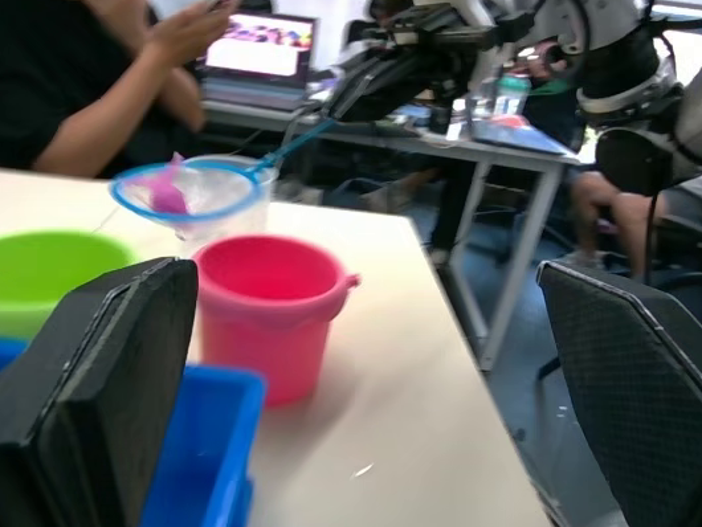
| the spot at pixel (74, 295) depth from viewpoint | 7.4cm |
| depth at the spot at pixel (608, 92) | 38.6cm |
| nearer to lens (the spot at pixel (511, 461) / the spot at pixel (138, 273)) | the spot at pixel (138, 273) |
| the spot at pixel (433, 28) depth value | 32.0cm |
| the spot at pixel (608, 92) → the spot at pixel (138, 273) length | 40.2cm |
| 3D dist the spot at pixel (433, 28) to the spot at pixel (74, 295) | 30.3cm |
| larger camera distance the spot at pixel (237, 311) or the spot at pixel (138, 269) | the spot at pixel (237, 311) |
